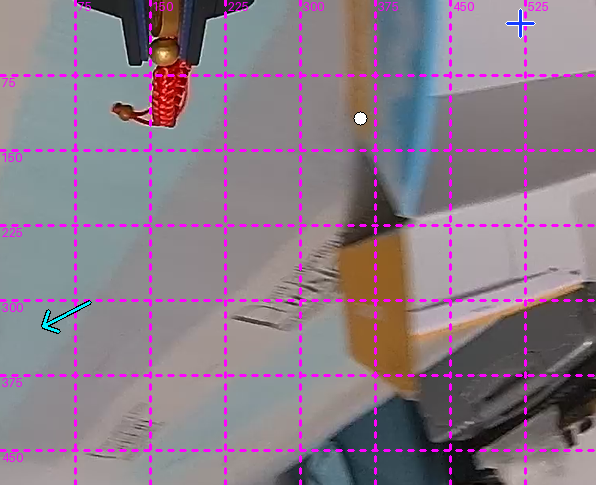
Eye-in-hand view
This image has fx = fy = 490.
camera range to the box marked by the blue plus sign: 366 millimeters
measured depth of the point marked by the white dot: 364 millimeters
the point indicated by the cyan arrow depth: 559 millimeters
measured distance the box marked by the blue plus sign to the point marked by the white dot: 179 millimeters
